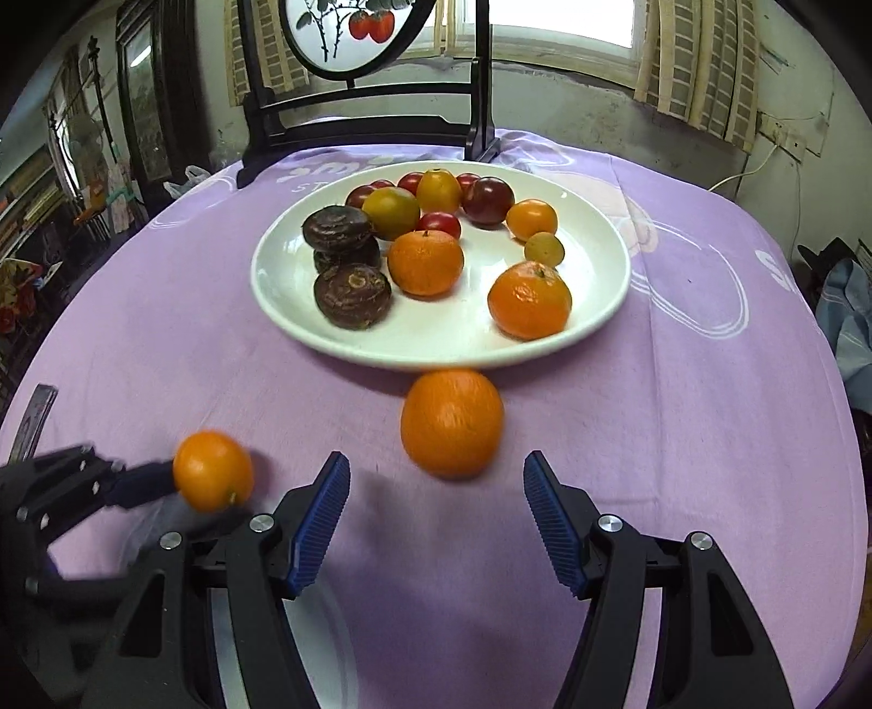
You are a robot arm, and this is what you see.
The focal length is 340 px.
- What is the position of the tangerine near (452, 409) in centimetres, measured from the camera along the axes x right, y down, z forward?
= (0.5, 1.4, 12.0)
